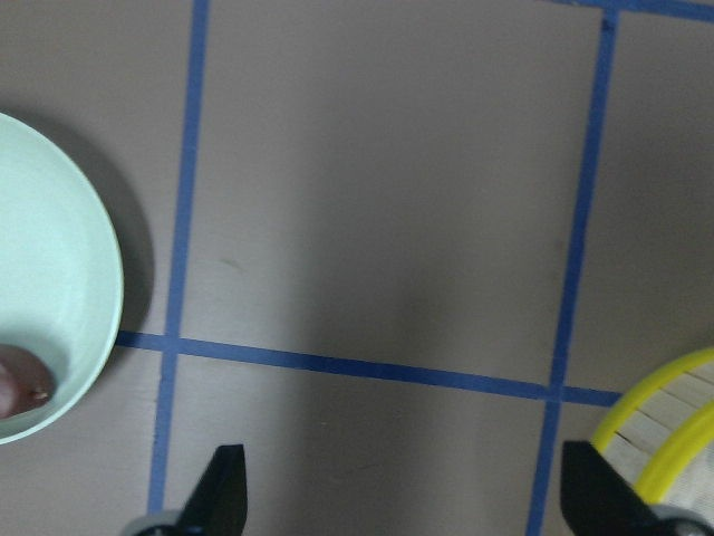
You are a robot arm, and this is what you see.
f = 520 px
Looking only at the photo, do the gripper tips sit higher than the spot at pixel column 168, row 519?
yes

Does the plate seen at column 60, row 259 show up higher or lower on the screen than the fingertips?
higher

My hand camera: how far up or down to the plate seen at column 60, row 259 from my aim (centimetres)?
4.7 cm up

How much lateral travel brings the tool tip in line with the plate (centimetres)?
19.7 cm to the left

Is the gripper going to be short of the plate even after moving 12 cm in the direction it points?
yes

